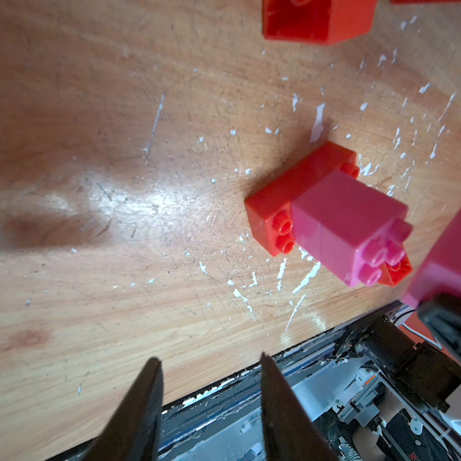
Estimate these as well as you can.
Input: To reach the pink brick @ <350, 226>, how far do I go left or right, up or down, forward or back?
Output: Using the gripper's own axes, the move from the fingertips to the pink brick @ <350, 226> is 63 mm to the right, 35 mm up and 39 mm forward.
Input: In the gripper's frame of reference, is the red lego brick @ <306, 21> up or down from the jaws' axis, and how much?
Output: In the gripper's own frame, the vertical correction needed to align with the red lego brick @ <306, 21> is 105 mm up.
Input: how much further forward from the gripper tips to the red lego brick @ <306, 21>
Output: The forward offset of the red lego brick @ <306, 21> from the gripper's fingertips along the gripper's axis is 39 mm.
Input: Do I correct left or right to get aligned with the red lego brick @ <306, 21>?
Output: To bring the tool in line with the red lego brick @ <306, 21>, nudge it right.
